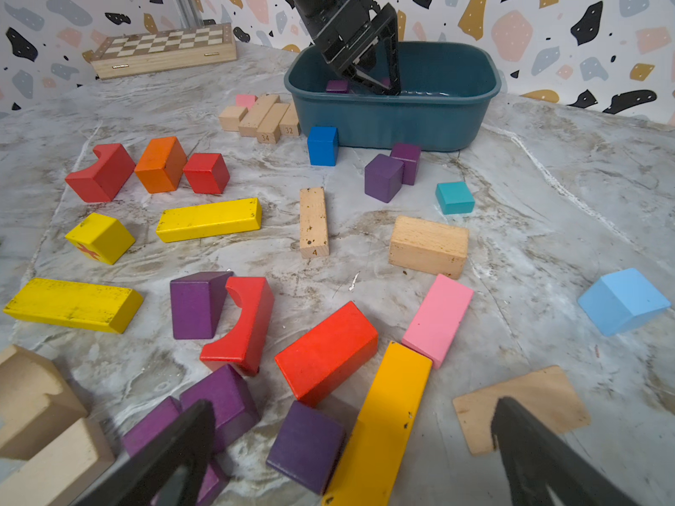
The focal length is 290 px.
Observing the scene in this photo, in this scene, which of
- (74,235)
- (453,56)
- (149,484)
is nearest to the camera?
(149,484)

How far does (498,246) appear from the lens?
0.246 meters

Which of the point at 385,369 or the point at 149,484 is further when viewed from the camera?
the point at 385,369

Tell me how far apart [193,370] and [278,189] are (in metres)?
0.184

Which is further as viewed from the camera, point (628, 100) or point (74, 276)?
point (628, 100)

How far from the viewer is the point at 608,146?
1.058ft

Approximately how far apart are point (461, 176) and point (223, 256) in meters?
0.257

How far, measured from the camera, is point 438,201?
0.941ft

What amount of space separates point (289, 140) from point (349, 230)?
17.1 centimetres

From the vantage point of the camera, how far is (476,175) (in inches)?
12.14

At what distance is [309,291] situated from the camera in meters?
0.236

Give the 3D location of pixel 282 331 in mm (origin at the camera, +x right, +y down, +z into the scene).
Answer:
(-40, 54, 216)

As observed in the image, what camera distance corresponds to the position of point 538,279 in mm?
223

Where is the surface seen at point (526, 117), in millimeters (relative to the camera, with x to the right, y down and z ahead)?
(259, -173, 374)

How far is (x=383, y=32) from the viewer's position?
0.249m

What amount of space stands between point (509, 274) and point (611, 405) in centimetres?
9.8

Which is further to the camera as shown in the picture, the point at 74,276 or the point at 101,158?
the point at 101,158

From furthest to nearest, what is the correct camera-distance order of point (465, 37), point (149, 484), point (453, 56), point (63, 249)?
point (465, 37) > point (453, 56) > point (63, 249) > point (149, 484)

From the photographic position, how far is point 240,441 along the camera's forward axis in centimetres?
17.6

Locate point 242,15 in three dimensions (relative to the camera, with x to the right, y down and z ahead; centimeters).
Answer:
(-20.5, -48.5, 63.6)

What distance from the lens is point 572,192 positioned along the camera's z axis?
0.281m

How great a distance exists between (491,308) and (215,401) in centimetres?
19.4

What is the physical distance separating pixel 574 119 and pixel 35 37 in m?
0.869
